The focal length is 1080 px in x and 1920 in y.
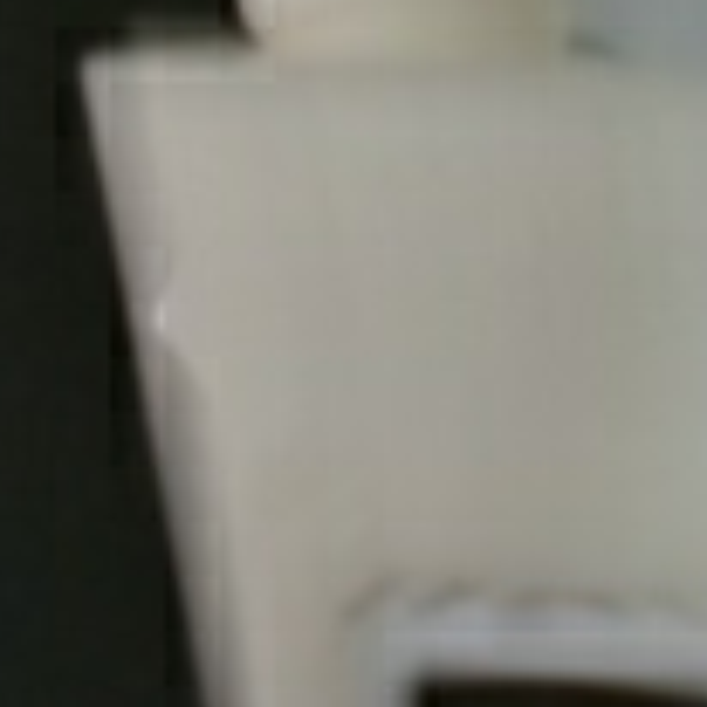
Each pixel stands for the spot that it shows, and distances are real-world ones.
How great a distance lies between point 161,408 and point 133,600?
0.010m

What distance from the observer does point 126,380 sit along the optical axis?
101mm

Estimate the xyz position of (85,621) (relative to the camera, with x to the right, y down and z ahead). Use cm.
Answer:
(-2.4, 1.4, 10.4)

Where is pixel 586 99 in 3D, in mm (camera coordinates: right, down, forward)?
(12, -8, 56)

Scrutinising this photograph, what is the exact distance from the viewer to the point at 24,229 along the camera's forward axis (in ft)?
0.330

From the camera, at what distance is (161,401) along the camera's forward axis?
101 mm

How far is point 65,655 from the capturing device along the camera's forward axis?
104mm

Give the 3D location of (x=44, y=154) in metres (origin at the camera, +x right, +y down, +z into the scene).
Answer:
(-0.027, -0.010, 0.100)

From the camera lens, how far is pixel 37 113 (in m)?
0.099

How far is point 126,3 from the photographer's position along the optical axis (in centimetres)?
9.8

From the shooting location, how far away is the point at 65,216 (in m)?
0.100

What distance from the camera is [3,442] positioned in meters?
0.103

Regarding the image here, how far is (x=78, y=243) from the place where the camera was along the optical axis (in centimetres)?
10.0
